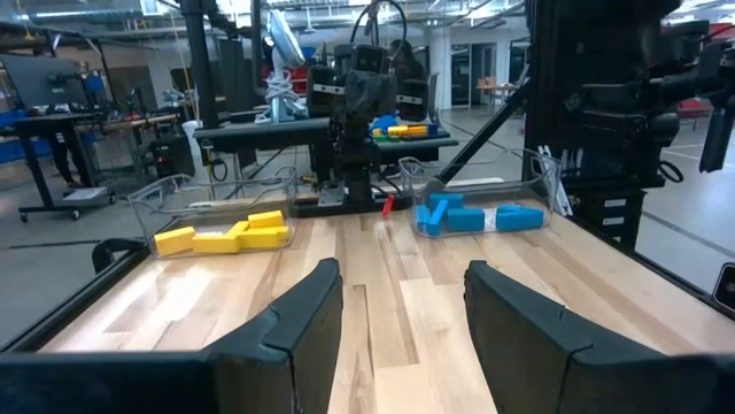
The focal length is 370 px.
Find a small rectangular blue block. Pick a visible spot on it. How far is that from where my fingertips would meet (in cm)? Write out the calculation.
Where the fingertips would meet: at (405, 275), depth ~ 11.0 cm
Small rectangular blue block: at (524, 219), depth ~ 61.5 cm
Forward = object depth - fingertip depth = 61.5 - 11.0 = 50.5 cm
Right of the fingertips ~ 24.4 cm
Down from the fingertips ~ -0.5 cm
Distance = sqrt(forward**2 + right**2 + down**2) = sqrt(50.5**2 + 24.4**2 + (-0.5)**2) = 56.1 cm
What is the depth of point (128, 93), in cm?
453.4
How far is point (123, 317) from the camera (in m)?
0.449
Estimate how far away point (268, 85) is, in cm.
114.9
